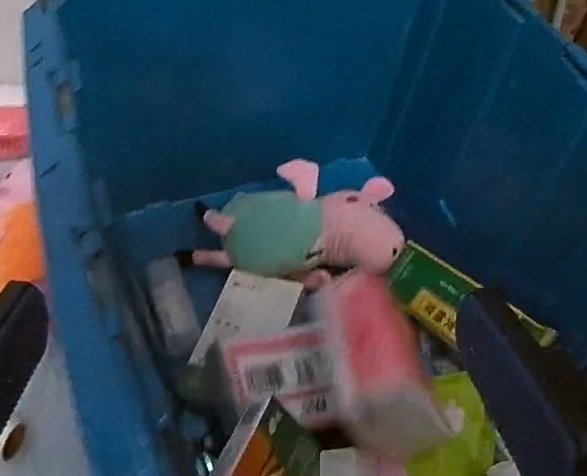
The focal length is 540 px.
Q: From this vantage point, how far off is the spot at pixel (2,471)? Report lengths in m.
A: approx. 0.424 m
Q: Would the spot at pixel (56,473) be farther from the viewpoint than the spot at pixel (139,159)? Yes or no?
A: no
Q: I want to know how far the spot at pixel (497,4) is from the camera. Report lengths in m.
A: approx. 0.453 m
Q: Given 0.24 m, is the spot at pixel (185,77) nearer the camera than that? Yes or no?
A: no
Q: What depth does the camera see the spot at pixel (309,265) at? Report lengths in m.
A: approx. 0.544 m
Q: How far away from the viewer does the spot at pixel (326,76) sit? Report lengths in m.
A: approx. 0.574 m
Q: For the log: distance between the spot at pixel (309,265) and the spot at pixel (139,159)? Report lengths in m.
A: approx. 0.210 m
